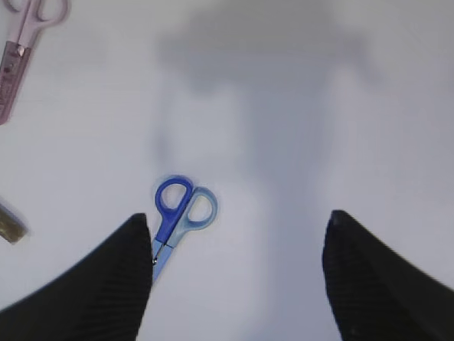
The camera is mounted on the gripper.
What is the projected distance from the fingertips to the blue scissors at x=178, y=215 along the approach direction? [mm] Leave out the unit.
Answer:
163
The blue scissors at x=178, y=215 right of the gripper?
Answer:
No
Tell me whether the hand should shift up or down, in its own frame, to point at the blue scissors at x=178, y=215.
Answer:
down
